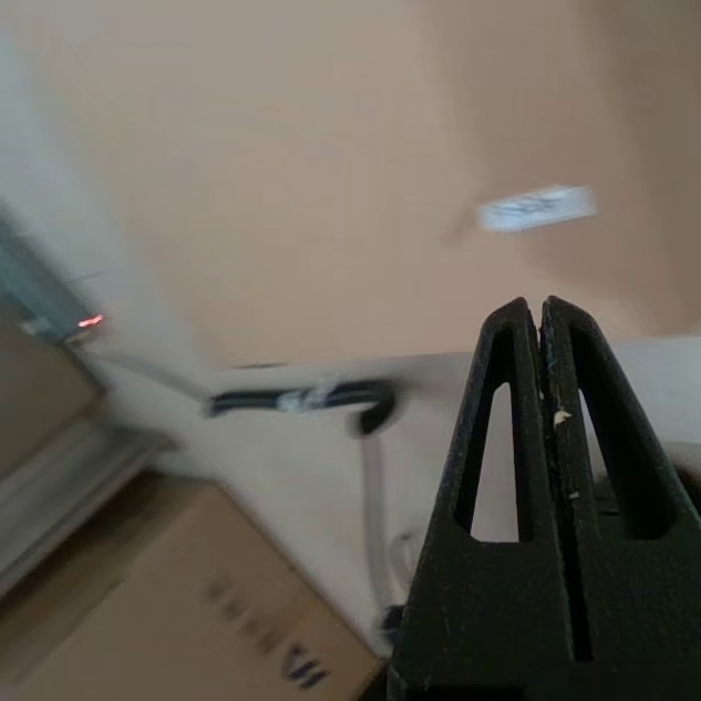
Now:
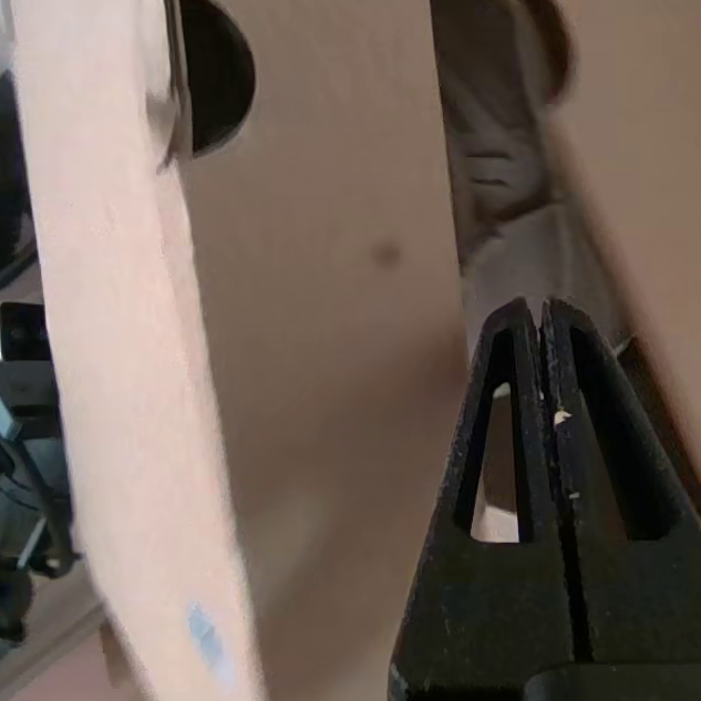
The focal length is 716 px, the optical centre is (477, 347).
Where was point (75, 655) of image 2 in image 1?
out of view
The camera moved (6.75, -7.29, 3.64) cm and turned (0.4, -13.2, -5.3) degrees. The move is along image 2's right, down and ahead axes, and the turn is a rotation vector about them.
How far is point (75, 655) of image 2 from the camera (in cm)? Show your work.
In image 1: out of view, so can't triangulate
Depth ≈ 101.8 cm
